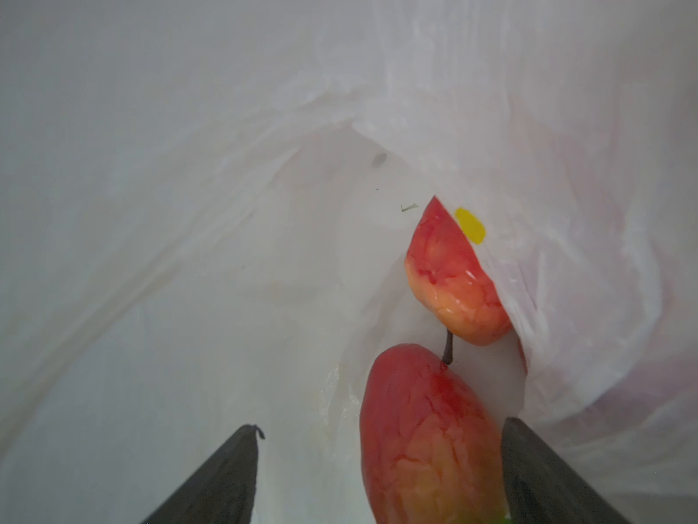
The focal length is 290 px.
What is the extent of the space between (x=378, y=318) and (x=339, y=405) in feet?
0.17

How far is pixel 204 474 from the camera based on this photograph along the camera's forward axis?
0.231 ft

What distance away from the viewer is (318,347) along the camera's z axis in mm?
184

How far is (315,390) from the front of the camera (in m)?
0.18

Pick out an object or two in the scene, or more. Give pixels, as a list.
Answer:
- red fruit (429, 436)

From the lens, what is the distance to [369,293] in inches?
6.85

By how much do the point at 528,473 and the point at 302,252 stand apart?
6.80 inches

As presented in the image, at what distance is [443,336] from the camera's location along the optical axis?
0.14 meters

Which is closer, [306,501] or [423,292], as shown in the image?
[423,292]

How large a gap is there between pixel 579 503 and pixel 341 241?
0.528 ft

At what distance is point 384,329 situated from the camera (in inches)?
6.32

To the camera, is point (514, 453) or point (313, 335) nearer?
point (514, 453)

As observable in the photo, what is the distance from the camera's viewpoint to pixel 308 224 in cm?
22.3

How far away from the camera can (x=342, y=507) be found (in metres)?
0.15

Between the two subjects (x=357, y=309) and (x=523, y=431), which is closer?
(x=523, y=431)

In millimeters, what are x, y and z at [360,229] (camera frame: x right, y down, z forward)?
(8, -20, 194)

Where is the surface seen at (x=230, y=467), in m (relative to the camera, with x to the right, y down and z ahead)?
(-0.031, 0.051, 0.078)

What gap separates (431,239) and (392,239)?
0.194ft
